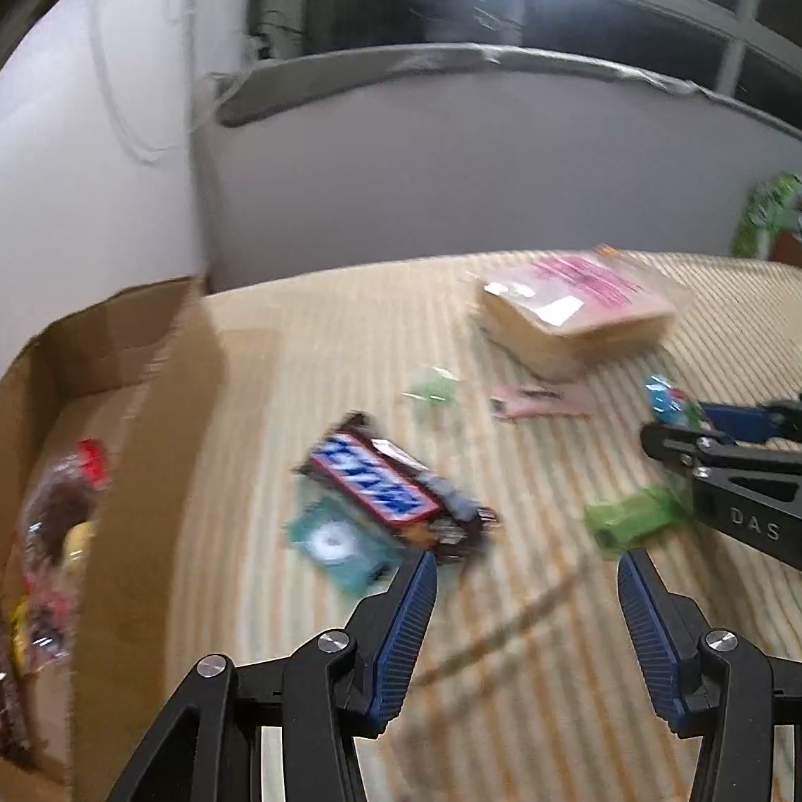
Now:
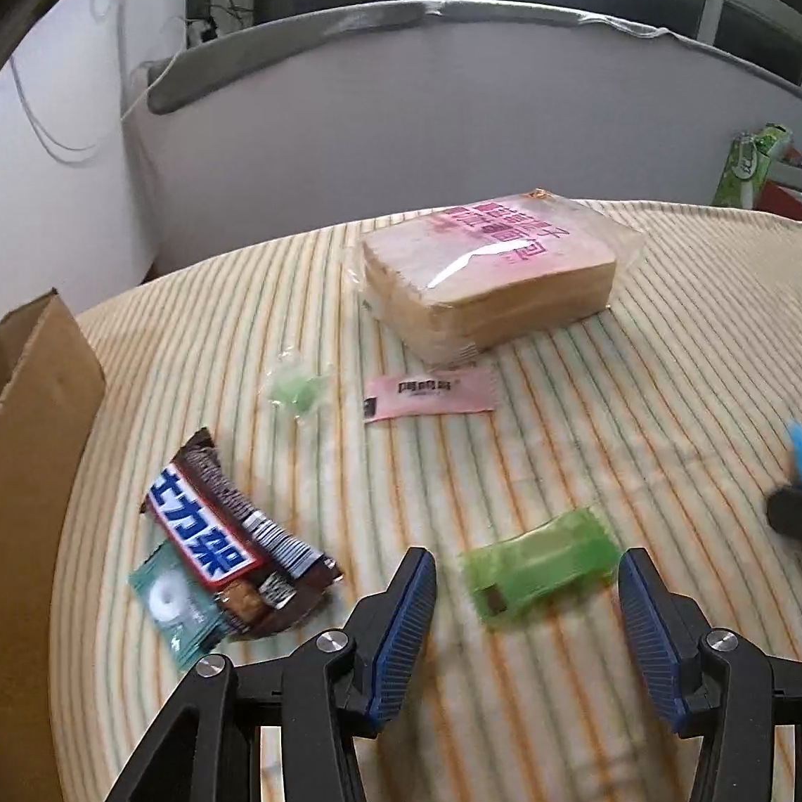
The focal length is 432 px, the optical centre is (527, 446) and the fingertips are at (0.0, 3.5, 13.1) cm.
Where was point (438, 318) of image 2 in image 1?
[556, 345]
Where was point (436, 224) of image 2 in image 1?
[540, 271]
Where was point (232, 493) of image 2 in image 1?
[406, 457]
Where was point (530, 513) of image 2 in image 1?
[623, 484]
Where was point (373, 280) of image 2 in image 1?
[494, 310]
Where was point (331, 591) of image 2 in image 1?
[485, 534]
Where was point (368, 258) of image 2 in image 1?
[489, 293]
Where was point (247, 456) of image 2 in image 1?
[396, 436]
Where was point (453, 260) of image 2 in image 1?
[562, 302]
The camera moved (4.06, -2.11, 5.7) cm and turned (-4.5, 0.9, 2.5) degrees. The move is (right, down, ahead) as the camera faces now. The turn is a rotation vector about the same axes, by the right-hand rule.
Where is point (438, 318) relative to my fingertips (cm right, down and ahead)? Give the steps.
Same point in image 1: (556, 345)
Lens distortion: small
Without the rotation = (556, 345) rotated by (4.5, -0.9, -2.5) degrees = (544, 308)
Shift in x = 544 − 438 = 106 px
Pixels from centre = 544 − 527 = 17 px
Depth = (focal length × move right − pixels from centre × move ahead) ÷ shift = (432 × 4.06 − 17 × 5.7) ÷ 106 = (1753.92 − 96.9) ÷ 106 = 1657.02 ÷ 106 = 15.6 cm
Right of the camera ≈ -3.3 cm
Down from the camera ≈ -4.8 cm
Offset = (right, down, depth) − fingertips = (-3.3, -4.8, 15.6) − (0.0, 3.5, 13.1) = (-3.3, -8.3, 2.5) cm
Between the fingers? no
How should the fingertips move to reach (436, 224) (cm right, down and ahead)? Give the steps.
Same point in image 1: (540, 271)
Lens distortion: too large to triangulate
Depth ≈ 18.0 cm
Right of the camera ≈ -4.3 cm
Down from the camera ≈ -10.4 cm
Offset = (right, down, depth) − fingertips = (-4.3, -10.4, 18.0) − (0.0, 3.5, 13.1) = (-4.3, -13.9, 4.9) cm
Between the fingers? no
